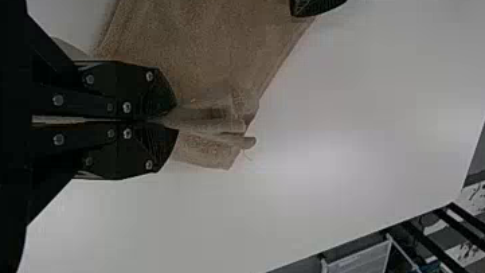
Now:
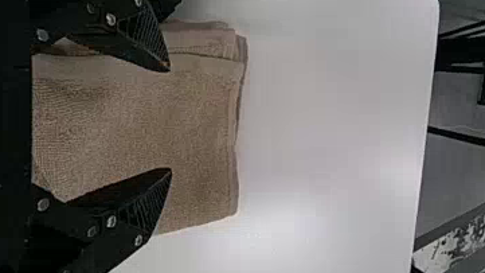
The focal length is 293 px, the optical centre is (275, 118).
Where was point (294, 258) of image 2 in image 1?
[367, 146]
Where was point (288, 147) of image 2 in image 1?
[376, 37]
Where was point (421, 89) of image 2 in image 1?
out of view
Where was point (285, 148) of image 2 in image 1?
[374, 38]
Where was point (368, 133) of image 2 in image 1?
[453, 35]
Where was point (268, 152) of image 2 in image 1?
[358, 39]
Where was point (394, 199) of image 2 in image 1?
[464, 109]
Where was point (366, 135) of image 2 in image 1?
[450, 36]
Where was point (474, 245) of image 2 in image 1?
out of view
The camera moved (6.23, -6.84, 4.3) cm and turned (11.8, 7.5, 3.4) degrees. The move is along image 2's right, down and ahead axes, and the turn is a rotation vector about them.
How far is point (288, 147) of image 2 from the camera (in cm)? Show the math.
Same point in image 1: (376, 37)
Lens distortion: small
With the camera's turn undone = (376, 37) rotated by (-11.8, -7.5, -3.4) degrees = (329, 97)
Shift in y = 97 - 147 = -50 px
Pixels from centre = 97 - 118 = -21 px
Depth = (focal length * move down - pixels from centre * move ahead) / shift = (293 * (-6.84) - (-21) * 4.3) / (-50) = (-2004.12 - (-90.3)) / (-50) = -1913.82 / (-50) = 38.3 cm
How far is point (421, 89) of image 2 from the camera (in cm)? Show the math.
Same point in image 1: out of view, so can't triangulate
Depth ~ 50.7 cm
